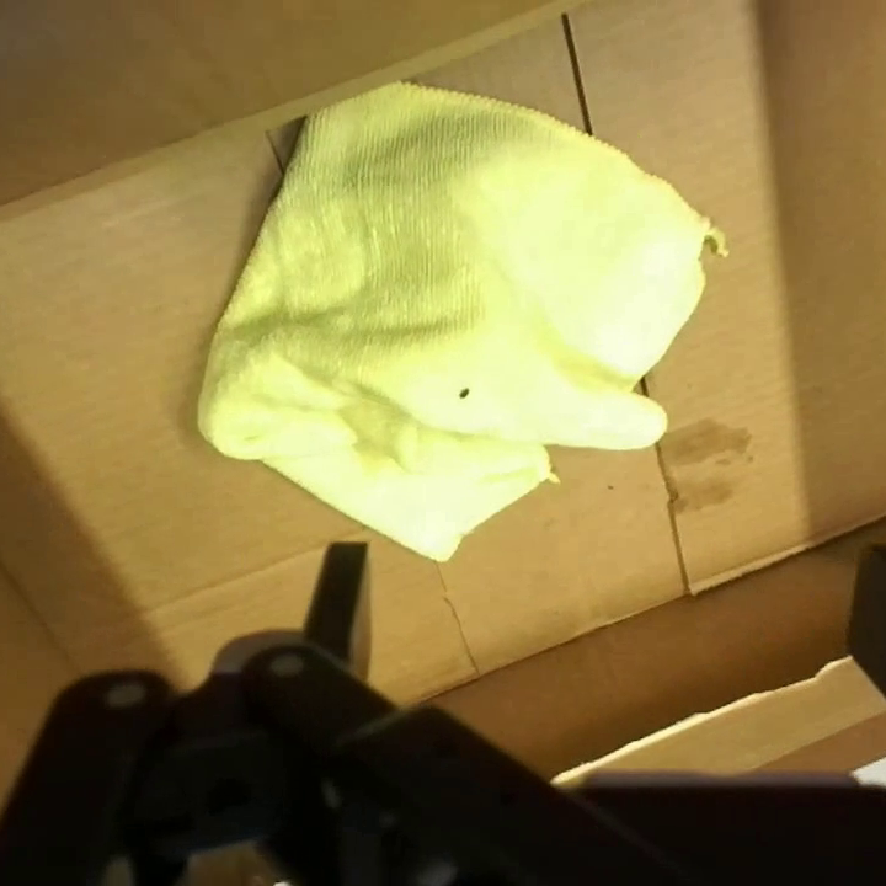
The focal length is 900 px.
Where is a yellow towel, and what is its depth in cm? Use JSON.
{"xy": [470, 284], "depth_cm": 28.5}
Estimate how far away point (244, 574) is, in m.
0.376
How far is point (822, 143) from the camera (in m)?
0.356
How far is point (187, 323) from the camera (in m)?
0.328
